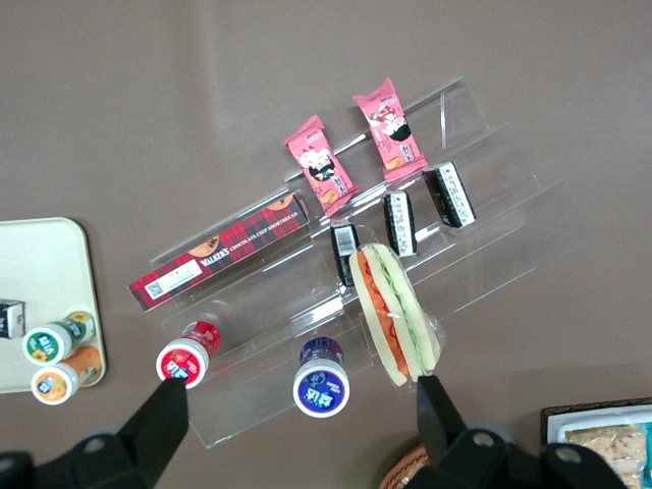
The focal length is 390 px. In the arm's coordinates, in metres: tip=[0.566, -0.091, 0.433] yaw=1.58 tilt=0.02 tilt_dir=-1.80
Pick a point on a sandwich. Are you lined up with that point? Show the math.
Sandwich: at (395, 311)
Going straight down, the gripper lands at: (329, 244)
Offset right in the image ≈ 0.069 m
Offset up in the image ≈ -0.041 m
Image right, in the arm's axes = (cos(yaw), sin(yaw)) = (cos(1.58), sin(1.58)) = (-0.009, 1.000)
Image up, in the arm's axes = (-sin(yaw), cos(yaw)) = (-1.000, -0.009)
Move = offset right × image right + offset up × image up = 0.069 × (-0.009, 1.000) + (-0.041) × (-1.000, -0.009) = (0.040, 0.069) m
Goal = tip + move = (0.566, -0.091) + (0.040, 0.069) = (0.606, -0.022) m
Length of the move = √(0.040² + 0.069²) = 0.080 m
Lined up (within 0.02 m)? 0.080 ≥ 0.02, so no
